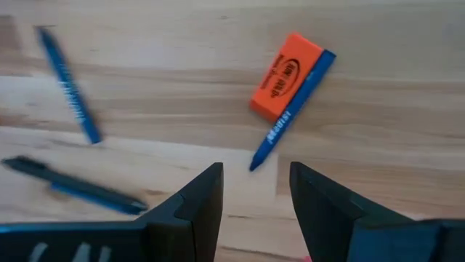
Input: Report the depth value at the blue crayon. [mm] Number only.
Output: 137
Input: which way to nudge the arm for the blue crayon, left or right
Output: right
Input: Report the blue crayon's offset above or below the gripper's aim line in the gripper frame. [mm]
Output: up by 19
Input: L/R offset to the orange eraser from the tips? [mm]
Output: right by 17
